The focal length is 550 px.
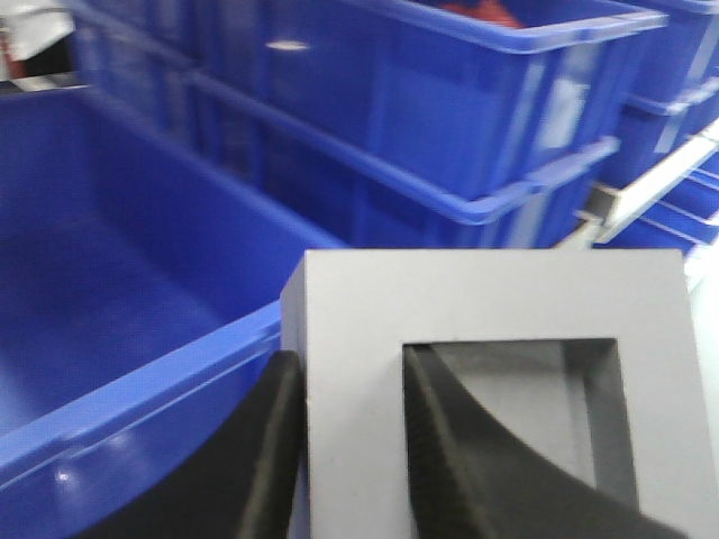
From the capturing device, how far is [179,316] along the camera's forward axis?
575mm

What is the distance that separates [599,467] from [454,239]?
1.393ft

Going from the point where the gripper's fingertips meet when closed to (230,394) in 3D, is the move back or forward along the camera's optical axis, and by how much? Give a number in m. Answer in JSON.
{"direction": "forward", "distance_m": 0.206}

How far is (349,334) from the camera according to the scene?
114 mm

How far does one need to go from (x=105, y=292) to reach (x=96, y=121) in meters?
0.195

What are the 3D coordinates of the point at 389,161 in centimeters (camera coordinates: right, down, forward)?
(4.5, -8.6, 57.6)

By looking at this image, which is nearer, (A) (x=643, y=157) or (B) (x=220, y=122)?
(B) (x=220, y=122)

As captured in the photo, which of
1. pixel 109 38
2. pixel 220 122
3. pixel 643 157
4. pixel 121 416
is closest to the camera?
pixel 121 416

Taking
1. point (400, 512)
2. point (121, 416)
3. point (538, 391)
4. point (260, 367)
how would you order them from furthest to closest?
point (260, 367)
point (121, 416)
point (538, 391)
point (400, 512)

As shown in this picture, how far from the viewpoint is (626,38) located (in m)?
0.579

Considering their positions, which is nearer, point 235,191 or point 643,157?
point 235,191

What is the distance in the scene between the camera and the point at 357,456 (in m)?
0.109

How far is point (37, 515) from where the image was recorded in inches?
10.38

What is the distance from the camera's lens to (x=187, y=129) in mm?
871

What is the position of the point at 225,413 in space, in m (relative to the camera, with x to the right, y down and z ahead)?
(-0.073, 0.103, 0.334)

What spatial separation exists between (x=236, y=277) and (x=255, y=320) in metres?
0.203

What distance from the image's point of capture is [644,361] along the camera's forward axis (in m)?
0.123

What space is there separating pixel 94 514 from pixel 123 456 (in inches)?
1.75

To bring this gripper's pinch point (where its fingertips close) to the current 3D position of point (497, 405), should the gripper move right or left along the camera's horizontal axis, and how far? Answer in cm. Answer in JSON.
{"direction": "right", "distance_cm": 3.4}

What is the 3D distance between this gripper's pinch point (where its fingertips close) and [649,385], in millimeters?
67

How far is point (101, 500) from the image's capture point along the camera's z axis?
0.292 metres

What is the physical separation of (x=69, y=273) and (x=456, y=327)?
0.597m

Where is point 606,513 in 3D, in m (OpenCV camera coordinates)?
(0.029, 0.030, 0.062)

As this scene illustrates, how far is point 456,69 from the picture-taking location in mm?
480

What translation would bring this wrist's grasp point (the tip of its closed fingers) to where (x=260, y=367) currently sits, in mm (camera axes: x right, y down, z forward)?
(-52, 45, 213)

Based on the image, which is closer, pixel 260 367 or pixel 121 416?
pixel 121 416
